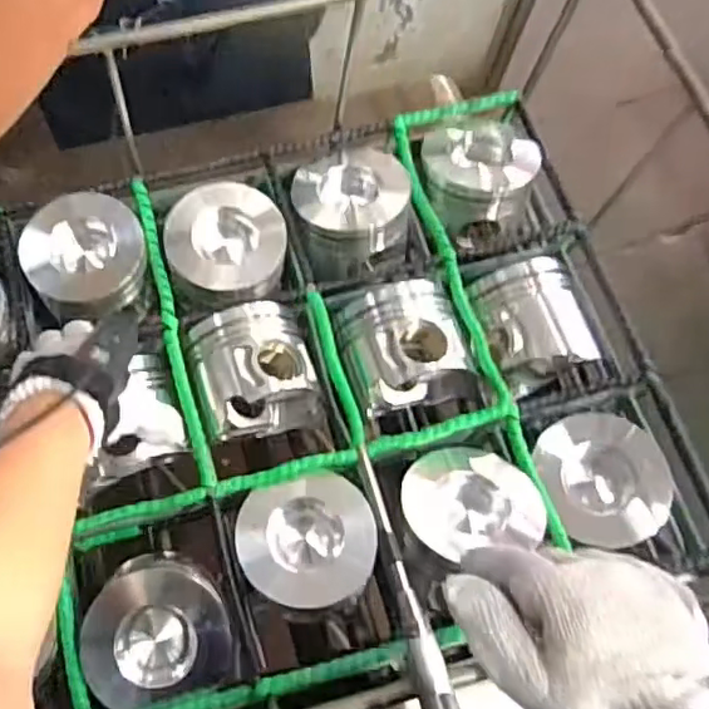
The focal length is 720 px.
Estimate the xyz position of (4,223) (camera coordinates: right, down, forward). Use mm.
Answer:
(-326, -121, 629)

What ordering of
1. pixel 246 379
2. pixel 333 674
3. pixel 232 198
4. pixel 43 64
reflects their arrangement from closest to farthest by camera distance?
1. pixel 43 64
2. pixel 333 674
3. pixel 246 379
4. pixel 232 198

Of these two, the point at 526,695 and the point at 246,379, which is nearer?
the point at 526,695

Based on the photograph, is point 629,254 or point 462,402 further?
point 629,254

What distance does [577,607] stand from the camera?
38.2cm

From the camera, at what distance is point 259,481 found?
0.574 m

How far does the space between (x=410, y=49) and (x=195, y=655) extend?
122.5 centimetres

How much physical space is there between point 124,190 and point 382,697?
0.502 meters

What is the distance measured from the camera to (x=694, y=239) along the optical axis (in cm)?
158.7

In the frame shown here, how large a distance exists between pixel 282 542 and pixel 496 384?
228 millimetres

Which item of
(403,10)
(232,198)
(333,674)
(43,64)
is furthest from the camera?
(403,10)

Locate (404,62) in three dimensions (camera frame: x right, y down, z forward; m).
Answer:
(0.088, -0.563, 1.426)

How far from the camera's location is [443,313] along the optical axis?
2.150 ft

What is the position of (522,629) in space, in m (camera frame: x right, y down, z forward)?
(0.085, 0.144, 0.386)

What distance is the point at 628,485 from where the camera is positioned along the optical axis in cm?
64.0

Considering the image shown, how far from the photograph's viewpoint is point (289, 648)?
0.710m

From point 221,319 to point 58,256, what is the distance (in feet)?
0.531

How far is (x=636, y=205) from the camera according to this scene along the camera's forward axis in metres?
1.639

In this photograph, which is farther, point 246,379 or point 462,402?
point 462,402

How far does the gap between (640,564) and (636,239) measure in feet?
4.519

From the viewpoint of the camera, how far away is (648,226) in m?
1.669

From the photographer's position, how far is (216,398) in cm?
60.4

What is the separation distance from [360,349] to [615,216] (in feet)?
4.023
